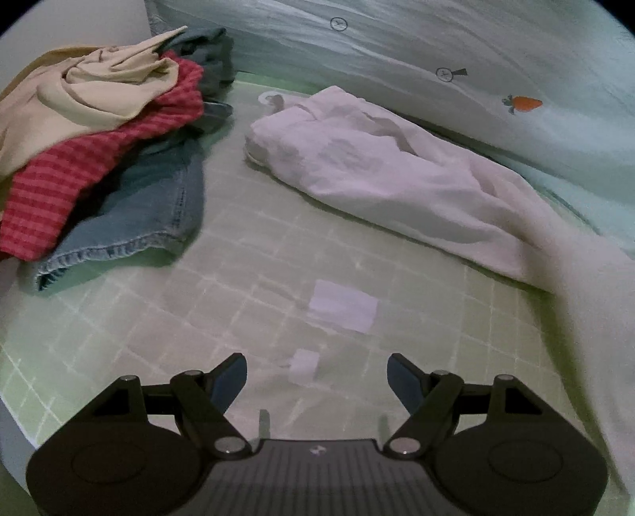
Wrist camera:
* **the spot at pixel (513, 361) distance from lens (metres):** 0.221
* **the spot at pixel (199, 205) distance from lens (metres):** 0.270
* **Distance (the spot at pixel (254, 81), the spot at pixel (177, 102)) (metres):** 0.278
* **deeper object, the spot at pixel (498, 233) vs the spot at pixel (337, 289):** spot at pixel (498, 233)
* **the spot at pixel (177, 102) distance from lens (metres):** 0.256
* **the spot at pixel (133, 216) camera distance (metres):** 0.243
